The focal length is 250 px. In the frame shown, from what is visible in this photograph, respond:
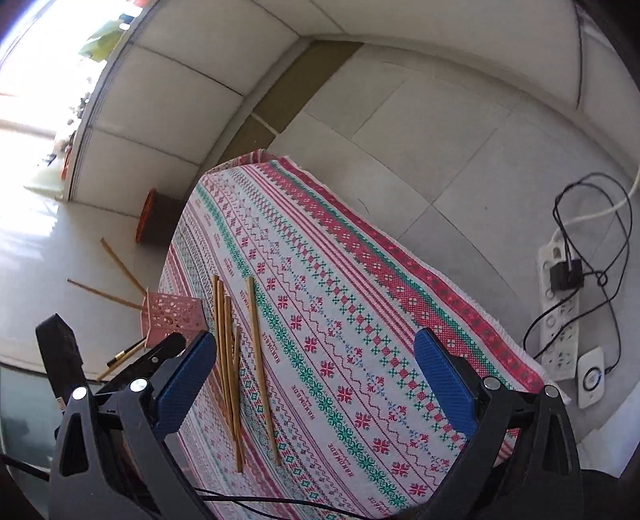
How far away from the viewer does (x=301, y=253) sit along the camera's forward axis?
251 mm

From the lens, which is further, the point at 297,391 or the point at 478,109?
the point at 478,109

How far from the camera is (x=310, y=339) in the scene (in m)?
0.225

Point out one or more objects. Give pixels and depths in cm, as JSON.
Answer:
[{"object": "basket", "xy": [170, 315], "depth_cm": 32.6}, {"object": "loose chopsticks", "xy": [230, 360], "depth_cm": 30.0}]

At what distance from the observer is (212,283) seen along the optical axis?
372 mm

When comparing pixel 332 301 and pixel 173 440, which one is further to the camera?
pixel 173 440

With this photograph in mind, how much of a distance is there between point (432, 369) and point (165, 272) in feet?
2.060

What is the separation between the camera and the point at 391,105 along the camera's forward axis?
0.511 meters

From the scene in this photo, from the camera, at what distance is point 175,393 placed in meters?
0.069

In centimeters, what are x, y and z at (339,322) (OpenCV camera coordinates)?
(2.1, 4.9, 20.7)

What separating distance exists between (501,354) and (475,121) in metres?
0.475

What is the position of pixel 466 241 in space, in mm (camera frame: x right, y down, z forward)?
(263, -41, 372)

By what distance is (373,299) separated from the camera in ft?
0.619

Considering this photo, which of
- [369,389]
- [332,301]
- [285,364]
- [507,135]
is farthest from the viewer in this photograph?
[507,135]

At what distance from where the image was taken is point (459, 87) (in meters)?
0.391

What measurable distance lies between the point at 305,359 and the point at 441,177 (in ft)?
1.347

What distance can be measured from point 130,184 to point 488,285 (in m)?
1.395

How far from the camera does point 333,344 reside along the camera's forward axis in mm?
206
